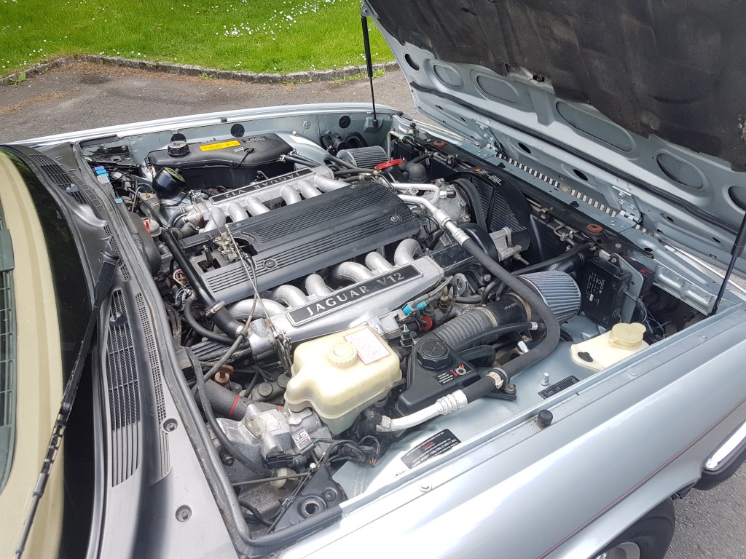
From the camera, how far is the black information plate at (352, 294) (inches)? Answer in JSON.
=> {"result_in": 52.9}
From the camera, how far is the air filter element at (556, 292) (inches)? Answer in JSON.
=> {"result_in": 56.0}
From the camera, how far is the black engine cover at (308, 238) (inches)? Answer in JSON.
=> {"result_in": 57.7}
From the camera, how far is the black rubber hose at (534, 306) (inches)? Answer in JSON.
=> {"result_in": 52.0}
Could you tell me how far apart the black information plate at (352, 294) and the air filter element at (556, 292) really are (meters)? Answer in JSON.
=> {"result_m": 0.430}
